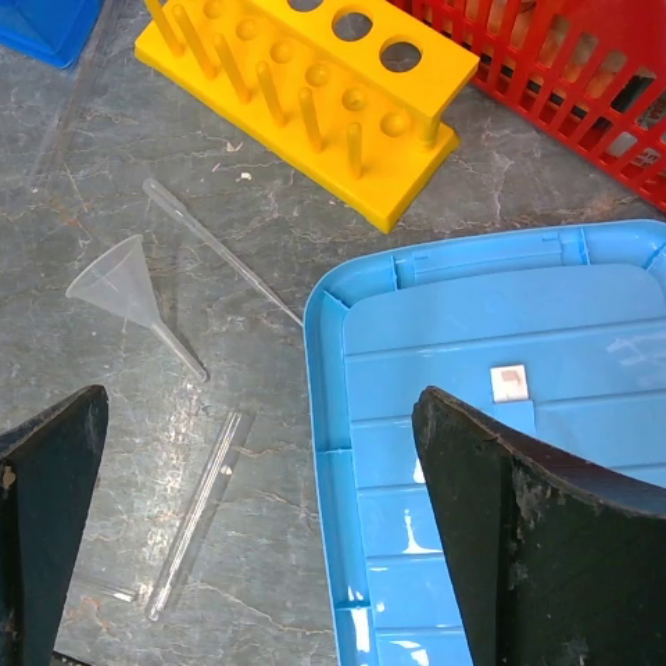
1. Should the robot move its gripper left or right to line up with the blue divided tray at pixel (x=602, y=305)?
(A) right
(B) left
A
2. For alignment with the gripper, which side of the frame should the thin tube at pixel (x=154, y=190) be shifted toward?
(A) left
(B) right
B
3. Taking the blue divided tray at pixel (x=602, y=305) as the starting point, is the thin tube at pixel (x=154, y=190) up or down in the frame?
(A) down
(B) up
B
